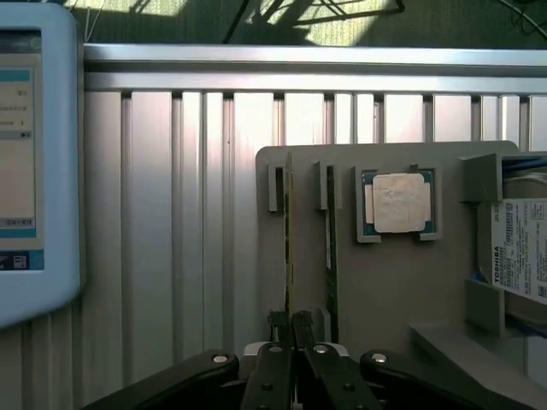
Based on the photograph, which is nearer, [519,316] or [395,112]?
[519,316]

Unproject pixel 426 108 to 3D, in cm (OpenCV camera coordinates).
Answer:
(12.5, -8.1, 27.0)

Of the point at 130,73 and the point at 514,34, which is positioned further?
the point at 514,34

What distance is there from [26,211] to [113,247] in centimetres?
6.2

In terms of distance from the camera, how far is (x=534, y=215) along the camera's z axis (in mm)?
199

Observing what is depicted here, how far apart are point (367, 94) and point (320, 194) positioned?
95 millimetres

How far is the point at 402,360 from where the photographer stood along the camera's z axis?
9.6 cm

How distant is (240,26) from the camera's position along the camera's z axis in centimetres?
108.5

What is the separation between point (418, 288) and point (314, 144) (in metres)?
0.138

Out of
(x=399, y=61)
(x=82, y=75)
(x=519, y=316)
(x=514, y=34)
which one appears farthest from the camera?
(x=514, y=34)

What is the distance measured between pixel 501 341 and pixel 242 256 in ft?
0.713

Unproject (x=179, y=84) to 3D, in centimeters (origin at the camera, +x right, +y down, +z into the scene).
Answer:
(-7.3, -9.8, 26.3)

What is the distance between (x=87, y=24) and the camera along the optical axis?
3.520ft

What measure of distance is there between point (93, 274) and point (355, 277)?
0.203m

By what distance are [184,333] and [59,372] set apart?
4.04 inches

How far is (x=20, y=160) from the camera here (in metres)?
0.228

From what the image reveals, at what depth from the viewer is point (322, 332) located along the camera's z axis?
0.246 meters

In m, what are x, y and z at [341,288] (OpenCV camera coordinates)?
(0.053, 0.060, 0.257)

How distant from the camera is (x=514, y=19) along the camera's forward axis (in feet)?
3.637

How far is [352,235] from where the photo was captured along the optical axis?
0.842ft

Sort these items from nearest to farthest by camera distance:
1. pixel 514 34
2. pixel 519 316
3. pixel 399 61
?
pixel 519 316
pixel 399 61
pixel 514 34

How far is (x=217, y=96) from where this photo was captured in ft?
0.868

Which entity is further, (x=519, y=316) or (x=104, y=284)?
(x=104, y=284)
